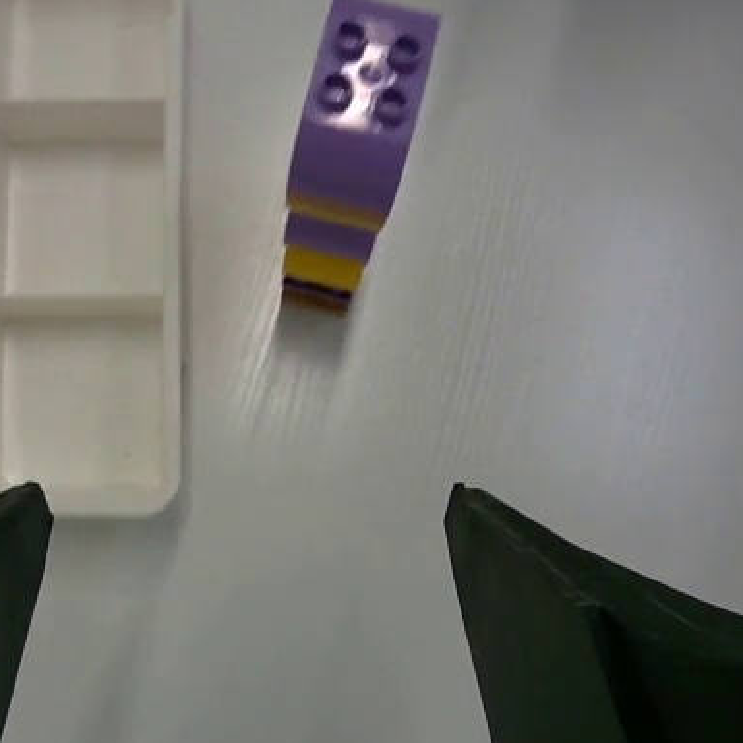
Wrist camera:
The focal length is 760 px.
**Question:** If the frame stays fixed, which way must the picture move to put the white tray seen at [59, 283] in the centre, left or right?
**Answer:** right

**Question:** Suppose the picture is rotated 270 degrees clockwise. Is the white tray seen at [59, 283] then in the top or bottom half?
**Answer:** bottom

